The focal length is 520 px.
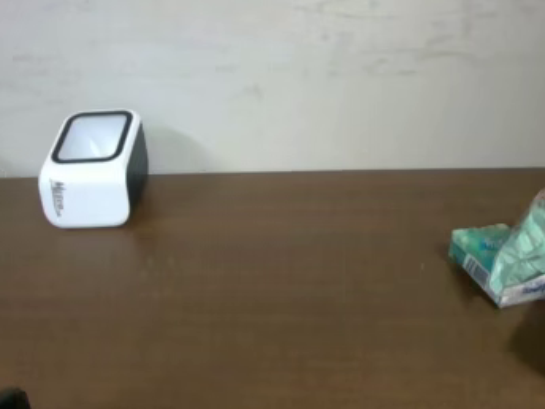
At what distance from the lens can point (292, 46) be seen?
1.888 feet

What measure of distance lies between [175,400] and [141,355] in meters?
0.052

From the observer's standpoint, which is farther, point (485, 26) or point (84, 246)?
point (485, 26)

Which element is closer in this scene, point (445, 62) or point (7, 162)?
point (445, 62)

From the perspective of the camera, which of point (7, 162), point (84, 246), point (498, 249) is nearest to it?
point (498, 249)

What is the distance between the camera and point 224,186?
61.2 cm

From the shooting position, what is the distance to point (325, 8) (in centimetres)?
55.5

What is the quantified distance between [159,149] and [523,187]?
0.429 meters

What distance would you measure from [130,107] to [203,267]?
26.3 centimetres

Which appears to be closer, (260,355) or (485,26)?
(260,355)

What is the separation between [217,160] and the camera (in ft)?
2.113

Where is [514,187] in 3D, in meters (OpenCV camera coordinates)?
(0.268, -0.018, 0.561)

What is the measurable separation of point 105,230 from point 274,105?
0.777 ft

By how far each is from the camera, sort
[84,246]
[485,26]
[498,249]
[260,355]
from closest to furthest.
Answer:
[260,355] → [498,249] → [84,246] → [485,26]

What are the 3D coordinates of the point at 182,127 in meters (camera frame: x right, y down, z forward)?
(-0.107, -0.092, 0.630)

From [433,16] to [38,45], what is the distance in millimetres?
441

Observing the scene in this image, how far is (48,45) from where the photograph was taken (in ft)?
1.976

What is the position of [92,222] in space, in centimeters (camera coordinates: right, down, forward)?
(-18.5, 1.9, 53.6)

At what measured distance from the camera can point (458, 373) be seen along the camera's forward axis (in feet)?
1.064

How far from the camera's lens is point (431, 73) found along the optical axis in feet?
1.878

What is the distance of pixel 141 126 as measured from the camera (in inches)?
22.77

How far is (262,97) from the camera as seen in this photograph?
604mm

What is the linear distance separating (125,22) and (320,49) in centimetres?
21.8
